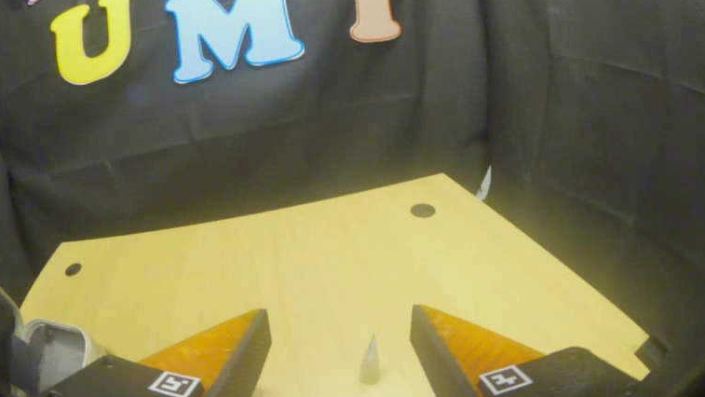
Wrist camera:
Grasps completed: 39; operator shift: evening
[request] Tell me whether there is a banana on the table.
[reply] No, there isn't.
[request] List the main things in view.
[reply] Wooden table, dark curtain, colourful letters, gripper jaws, small pointed object, grey container
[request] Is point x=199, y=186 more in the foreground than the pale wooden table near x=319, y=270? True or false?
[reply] false
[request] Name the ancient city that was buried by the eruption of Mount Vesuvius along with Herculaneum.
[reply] Pompeii
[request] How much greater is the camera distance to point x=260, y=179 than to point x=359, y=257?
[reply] Around 10.1 inches, I think.
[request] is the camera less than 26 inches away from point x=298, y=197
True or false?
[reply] false
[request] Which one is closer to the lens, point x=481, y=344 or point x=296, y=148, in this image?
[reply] Point x=481, y=344 is nearer the lens.
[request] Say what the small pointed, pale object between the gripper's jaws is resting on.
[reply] The small pointed object is on the pale wooden table.
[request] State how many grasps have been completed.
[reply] 39 grasps have been completed.
